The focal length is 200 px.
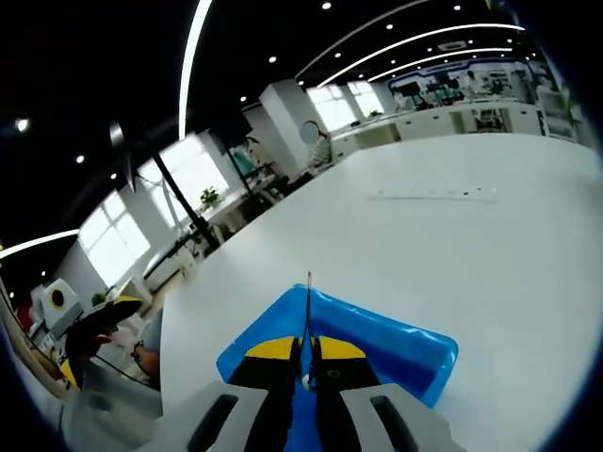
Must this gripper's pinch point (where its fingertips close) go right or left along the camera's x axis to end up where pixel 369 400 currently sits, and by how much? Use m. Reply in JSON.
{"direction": "right", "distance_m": 0.017}

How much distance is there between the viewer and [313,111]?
348.5 cm

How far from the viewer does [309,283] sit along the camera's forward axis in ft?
0.922

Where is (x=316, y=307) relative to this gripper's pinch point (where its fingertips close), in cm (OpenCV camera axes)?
(0.8, 0.7, 7.0)

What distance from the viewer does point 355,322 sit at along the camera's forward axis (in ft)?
0.492

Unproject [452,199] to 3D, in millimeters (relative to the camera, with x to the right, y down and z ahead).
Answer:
(259, -73, 270)

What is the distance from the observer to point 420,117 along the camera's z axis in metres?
1.706

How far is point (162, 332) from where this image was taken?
0.357 m

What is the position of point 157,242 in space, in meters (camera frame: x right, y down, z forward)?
(-3.035, 0.033, 3.300)

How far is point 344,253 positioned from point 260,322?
0.173m

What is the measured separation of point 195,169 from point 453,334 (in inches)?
176.83

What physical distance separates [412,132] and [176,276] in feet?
15.387

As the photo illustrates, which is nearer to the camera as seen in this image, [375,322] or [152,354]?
[375,322]

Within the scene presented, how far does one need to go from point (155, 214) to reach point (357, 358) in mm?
4440

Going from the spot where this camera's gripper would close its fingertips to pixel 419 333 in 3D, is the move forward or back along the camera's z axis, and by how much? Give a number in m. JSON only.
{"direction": "back", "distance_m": 0.027}

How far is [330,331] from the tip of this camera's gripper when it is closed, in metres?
0.075

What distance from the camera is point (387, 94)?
4.912m

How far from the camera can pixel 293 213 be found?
592 millimetres

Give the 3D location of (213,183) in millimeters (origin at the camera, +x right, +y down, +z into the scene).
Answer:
(-1935, -1231, 3787)

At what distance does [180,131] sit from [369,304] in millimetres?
4263

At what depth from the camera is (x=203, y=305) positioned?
0.378 metres

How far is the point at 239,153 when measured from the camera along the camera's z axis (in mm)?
1691

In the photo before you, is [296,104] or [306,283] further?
[296,104]

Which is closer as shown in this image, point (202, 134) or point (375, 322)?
point (375, 322)

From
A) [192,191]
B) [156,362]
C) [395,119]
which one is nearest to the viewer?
[156,362]

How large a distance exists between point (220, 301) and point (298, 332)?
0.753 ft

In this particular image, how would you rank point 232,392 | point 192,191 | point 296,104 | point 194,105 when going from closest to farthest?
point 232,392 → point 194,105 → point 296,104 → point 192,191
